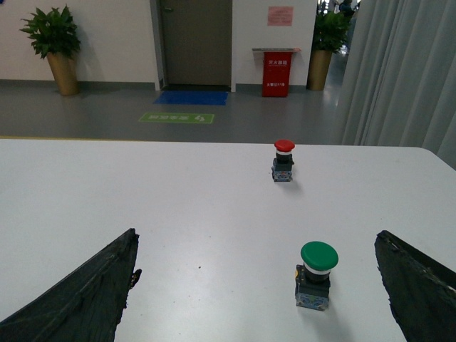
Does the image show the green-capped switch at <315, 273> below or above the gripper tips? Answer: In the image, the green-capped switch at <315, 273> is below the gripper tips.
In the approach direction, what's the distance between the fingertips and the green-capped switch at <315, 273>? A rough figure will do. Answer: Close to 5 in.
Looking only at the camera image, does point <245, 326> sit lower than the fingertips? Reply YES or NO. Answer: YES.
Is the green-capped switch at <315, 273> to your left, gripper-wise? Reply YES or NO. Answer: NO
